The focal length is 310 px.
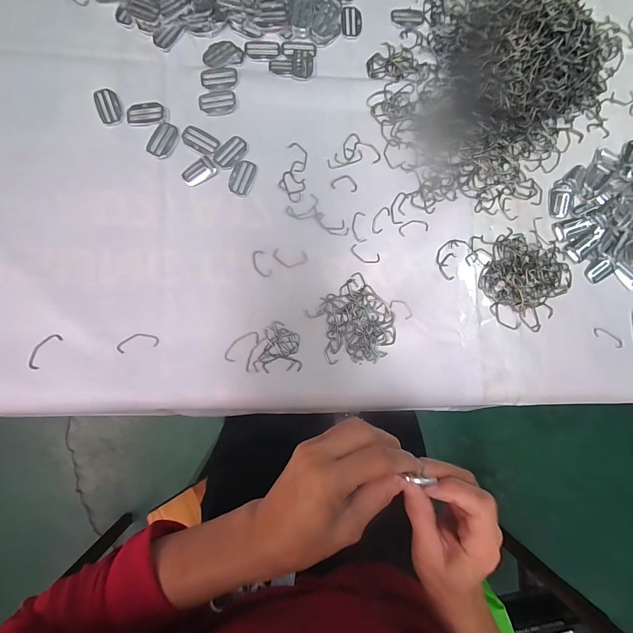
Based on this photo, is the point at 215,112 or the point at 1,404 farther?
the point at 215,112

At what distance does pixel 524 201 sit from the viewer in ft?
1.35

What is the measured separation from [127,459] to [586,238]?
1.30m

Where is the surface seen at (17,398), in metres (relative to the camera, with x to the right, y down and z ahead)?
(-0.321, 0.088, 0.330)

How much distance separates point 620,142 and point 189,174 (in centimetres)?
58.9

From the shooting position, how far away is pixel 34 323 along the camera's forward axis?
1.137ft

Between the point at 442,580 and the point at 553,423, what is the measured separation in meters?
2.09

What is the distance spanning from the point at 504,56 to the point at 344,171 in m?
0.23

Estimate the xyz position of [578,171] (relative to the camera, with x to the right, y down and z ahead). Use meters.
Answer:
(0.357, -0.198, 0.419)

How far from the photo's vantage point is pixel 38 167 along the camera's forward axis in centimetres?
36.9

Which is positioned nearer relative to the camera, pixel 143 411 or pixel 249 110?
pixel 143 411

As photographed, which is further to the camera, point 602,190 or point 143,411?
point 602,190

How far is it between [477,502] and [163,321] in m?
0.35

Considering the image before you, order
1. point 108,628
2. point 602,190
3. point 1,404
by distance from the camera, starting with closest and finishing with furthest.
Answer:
point 108,628 < point 1,404 < point 602,190

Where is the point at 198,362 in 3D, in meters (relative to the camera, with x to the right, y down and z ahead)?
(-0.136, 0.053, 0.356)

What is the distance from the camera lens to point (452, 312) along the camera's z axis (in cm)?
38.6

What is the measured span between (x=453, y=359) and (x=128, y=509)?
1195 mm

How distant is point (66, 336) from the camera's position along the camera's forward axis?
1.139 feet

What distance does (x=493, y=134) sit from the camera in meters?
0.41

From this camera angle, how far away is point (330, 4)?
0.41 metres

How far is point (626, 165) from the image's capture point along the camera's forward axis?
421mm

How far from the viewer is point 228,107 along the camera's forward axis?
1.277 feet

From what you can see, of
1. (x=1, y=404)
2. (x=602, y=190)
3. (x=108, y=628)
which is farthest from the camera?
(x=602, y=190)
